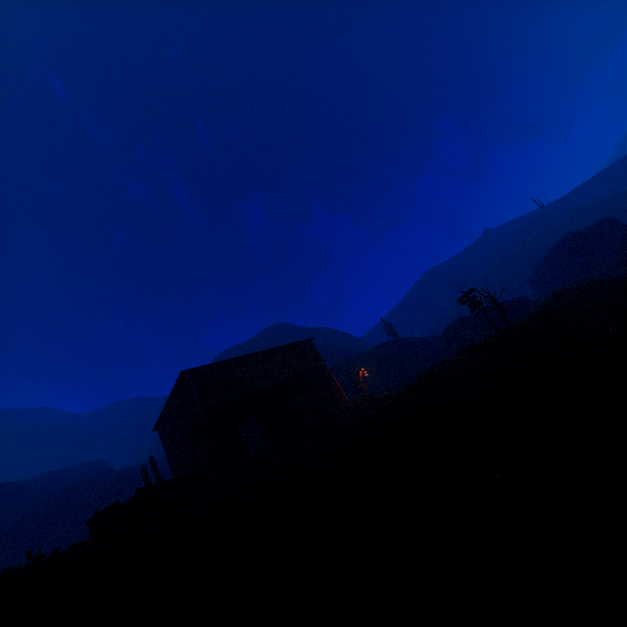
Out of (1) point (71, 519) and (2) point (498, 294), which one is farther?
(2) point (498, 294)

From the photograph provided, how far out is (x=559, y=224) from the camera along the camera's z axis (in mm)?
58250

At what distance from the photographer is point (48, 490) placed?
143ft

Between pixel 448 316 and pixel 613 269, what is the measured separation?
4354 cm

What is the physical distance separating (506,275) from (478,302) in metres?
49.2

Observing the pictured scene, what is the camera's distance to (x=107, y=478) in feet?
130

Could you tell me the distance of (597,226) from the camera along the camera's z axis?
3634 cm

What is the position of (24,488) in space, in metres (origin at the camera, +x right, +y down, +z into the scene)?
(-39.31, 23.83, 42.72)

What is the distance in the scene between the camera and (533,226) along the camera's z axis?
77000mm

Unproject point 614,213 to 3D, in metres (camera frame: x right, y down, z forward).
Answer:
(50.33, -16.78, 52.38)

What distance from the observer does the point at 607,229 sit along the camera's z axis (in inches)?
1419

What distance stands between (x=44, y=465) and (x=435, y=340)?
8578 cm

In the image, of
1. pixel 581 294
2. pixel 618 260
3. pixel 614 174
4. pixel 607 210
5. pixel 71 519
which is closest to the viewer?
pixel 581 294

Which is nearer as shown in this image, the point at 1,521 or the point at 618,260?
the point at 618,260

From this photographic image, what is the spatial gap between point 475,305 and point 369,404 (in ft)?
33.7

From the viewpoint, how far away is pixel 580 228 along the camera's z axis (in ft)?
178

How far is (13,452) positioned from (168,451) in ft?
270

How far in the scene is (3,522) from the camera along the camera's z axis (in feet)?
113

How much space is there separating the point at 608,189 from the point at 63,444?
146610 millimetres

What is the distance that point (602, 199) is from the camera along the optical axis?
188 ft

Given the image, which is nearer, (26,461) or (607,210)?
(607,210)

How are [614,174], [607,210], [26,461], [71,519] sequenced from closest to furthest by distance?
[71,519] → [607,210] → [26,461] → [614,174]

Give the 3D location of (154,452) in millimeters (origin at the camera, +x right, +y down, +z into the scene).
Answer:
(-30437, 26504, 59938)
